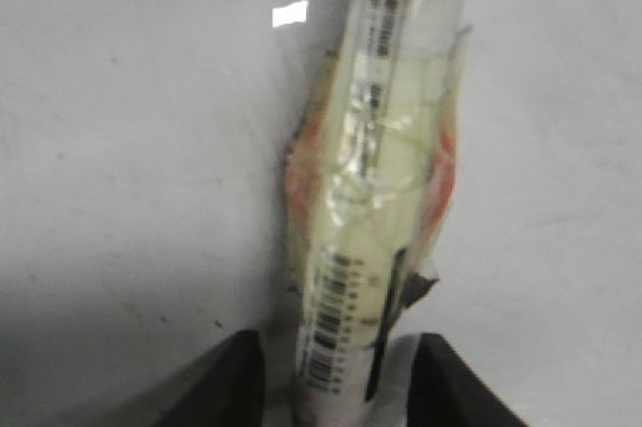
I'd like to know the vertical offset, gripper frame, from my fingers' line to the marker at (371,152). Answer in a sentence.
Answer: In the gripper's frame, the marker sits relative to its pointing line, up or down, at 4.9 cm up.
